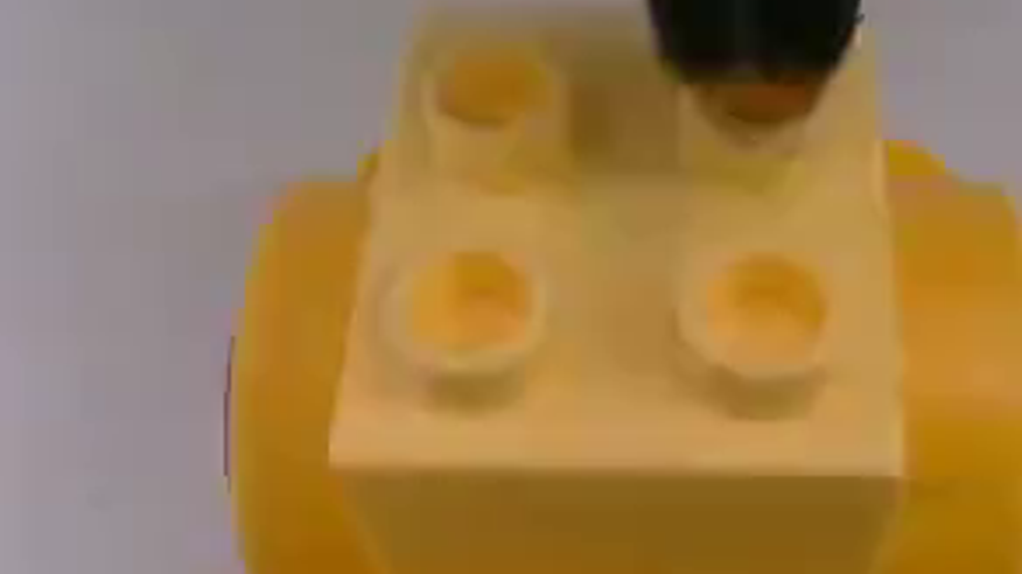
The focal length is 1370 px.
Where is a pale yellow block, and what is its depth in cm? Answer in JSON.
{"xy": [617, 411], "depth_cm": 8.0}
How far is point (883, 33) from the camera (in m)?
0.15
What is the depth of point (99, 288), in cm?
13.7
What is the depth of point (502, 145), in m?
0.09
